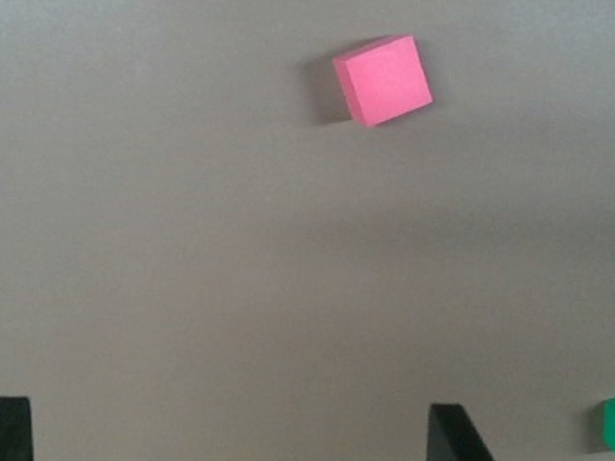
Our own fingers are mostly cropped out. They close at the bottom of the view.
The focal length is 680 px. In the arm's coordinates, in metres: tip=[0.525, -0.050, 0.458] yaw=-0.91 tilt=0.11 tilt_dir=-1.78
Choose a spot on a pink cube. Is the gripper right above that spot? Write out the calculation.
Pink cube: at (381, 75)
Going straight down, the gripper lands at: (225, 168)
Error right in the image ≈ 0.130 m
Error up in the image ≈ 0.081 m
Image right, in the arm's axes = (cos(yaw), sin(yaw)) = (cos(-0.91), sin(-0.91)) = (0.614, -0.790)
Image up, in the arm's axes = (-sin(yaw), cos(yaw)) = (0.790, 0.614)
Move = error right · image right + error up · image up = 0.130 · (0.614, -0.790) + 0.081 · (0.790, 0.614) = (0.144, -0.053) m
Goal = tip + move = (0.525, -0.050) + (0.144, -0.053) = (0.669, -0.103) m
Distance to move = √(0.144² + (-0.053)²) = 0.153 m
Lined up (within 0.02 m)? 0.153 ≥ 0.02, so no
